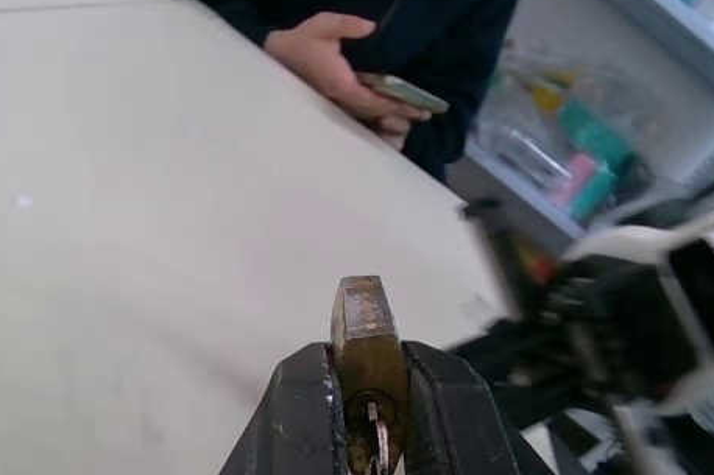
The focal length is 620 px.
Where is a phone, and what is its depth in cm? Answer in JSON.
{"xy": [395, 87], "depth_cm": 62.2}
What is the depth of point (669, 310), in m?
0.17
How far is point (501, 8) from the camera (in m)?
0.74
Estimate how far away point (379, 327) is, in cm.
9.7
